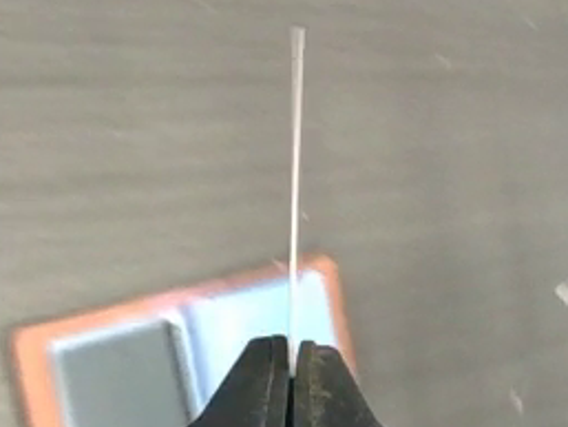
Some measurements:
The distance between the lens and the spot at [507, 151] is 55.4 centimeters.
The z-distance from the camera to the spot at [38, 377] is 34.2 centimeters.
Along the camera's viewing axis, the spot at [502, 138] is 55.4 centimeters out.
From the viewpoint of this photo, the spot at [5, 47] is 35.4 centimeters away.
